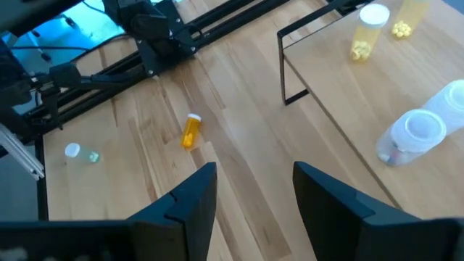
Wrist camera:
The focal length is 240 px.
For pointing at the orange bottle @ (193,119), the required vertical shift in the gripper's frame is down.
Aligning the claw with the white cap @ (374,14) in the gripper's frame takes 126 mm right and 83 mm up.
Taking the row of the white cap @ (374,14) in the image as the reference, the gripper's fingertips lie below it.
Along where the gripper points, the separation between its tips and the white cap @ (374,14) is 161 mm.
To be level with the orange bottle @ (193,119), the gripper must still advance 335 mm.
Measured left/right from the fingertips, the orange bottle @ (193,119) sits 92 mm left.
